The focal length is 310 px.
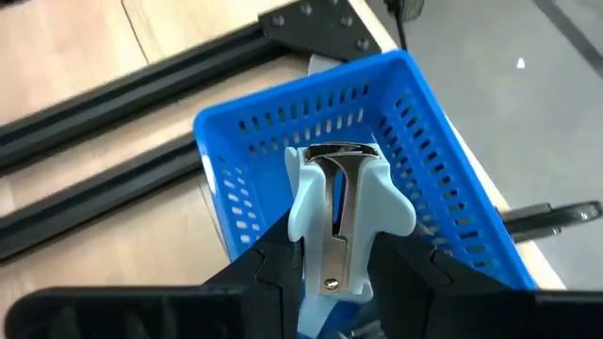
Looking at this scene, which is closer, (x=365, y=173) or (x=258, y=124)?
(x=365, y=173)

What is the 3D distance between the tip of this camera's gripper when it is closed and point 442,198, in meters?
0.08

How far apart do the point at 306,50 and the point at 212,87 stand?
0.223 feet

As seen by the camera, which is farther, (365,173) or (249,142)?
(249,142)

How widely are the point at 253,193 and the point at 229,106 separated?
2.37 inches

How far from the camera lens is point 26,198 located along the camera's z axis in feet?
0.60

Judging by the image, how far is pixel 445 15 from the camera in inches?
50.26

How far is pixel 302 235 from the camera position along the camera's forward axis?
0.09 meters

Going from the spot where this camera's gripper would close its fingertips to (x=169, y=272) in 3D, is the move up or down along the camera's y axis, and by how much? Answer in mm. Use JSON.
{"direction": "down", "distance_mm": 40}

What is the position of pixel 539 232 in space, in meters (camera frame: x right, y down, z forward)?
(0.120, 0.031, 0.154)

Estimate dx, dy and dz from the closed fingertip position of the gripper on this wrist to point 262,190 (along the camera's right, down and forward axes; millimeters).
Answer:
(-36, -8, 78)

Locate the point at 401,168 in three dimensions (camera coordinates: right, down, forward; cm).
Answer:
(5.8, -0.2, 18.2)

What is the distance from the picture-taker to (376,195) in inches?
3.18

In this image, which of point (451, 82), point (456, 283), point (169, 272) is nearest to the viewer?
point (456, 283)

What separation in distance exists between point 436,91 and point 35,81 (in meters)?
1.21

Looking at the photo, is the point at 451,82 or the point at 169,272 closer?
the point at 169,272

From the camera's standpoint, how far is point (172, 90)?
0.634 feet

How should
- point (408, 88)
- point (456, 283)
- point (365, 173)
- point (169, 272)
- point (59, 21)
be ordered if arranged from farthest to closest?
point (59, 21) → point (169, 272) → point (408, 88) → point (365, 173) → point (456, 283)

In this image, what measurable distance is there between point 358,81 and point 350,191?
0.310 feet

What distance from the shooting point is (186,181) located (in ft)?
0.63

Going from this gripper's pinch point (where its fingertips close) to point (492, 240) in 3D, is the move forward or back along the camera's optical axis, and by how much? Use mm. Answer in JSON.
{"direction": "forward", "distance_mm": 23}

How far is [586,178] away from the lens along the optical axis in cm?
108.3

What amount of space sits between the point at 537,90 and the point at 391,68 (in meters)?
1.37

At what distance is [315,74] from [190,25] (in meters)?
0.13

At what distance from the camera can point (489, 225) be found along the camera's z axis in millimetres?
133

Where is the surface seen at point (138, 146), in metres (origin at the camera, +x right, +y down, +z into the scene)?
(-0.106, -0.017, 0.195)

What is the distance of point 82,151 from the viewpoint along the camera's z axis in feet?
0.63
